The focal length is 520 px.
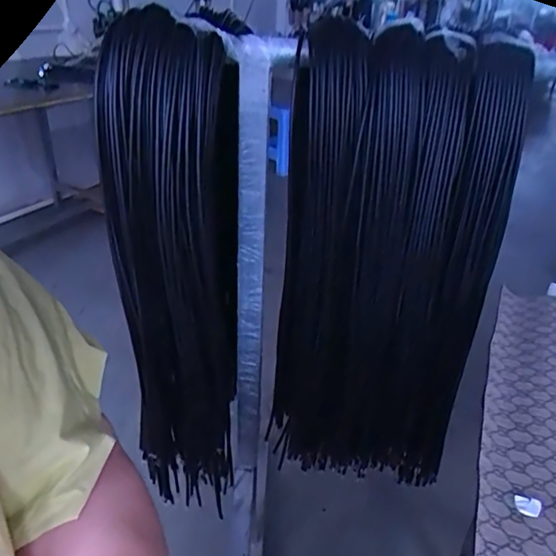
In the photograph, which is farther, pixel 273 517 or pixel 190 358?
pixel 273 517

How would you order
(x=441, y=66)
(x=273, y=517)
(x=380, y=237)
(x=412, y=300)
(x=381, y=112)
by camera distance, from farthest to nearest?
(x=273, y=517) → (x=412, y=300) → (x=380, y=237) → (x=381, y=112) → (x=441, y=66)

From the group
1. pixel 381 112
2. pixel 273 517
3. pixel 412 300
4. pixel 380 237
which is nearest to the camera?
pixel 381 112

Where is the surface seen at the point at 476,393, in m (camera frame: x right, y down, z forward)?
(0.461, 0.267, 1.195)

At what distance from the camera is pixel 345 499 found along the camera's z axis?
1.152 m

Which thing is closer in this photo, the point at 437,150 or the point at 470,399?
the point at 437,150

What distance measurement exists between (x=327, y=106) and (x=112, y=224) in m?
0.292

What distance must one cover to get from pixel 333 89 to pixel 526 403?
0.383 metres

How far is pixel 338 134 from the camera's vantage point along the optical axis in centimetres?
59.0

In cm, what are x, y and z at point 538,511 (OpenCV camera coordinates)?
(20.0, 17.9, 39.4)

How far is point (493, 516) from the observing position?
39.2 cm

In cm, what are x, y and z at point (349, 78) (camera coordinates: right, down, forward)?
(7.5, -21.2, 55.0)

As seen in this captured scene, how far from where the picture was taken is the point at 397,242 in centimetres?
65.5

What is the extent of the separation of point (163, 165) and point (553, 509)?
496 millimetres

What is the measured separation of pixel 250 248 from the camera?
73.5 cm

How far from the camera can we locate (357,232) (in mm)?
657

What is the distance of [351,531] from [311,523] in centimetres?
8.8

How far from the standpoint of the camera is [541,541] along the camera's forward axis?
375mm

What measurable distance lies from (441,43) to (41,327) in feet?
1.587

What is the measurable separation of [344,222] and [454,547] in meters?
0.819

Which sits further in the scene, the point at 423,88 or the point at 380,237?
the point at 380,237

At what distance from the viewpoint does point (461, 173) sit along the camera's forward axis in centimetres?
57.7

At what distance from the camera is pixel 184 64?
1.810 ft
